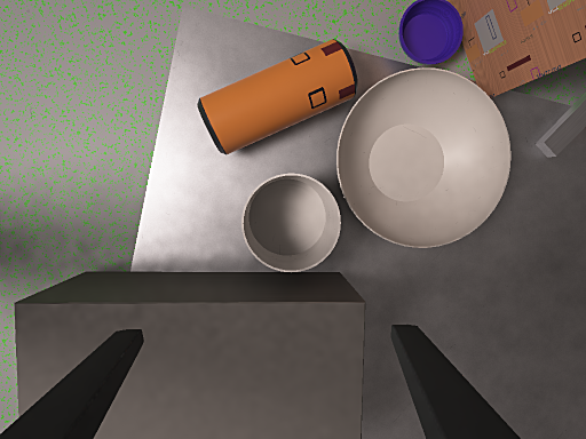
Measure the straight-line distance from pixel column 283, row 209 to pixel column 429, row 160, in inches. 6.0 in.
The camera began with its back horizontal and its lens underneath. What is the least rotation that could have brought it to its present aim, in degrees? 6°.
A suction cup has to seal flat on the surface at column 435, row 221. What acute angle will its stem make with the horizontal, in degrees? 49°.
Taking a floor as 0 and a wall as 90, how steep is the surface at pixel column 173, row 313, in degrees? 0°.
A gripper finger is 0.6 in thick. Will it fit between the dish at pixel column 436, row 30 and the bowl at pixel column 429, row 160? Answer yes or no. Yes.
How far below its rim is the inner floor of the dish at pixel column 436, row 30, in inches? 0.6 in.
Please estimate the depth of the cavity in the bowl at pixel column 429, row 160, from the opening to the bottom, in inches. 1.7 in.
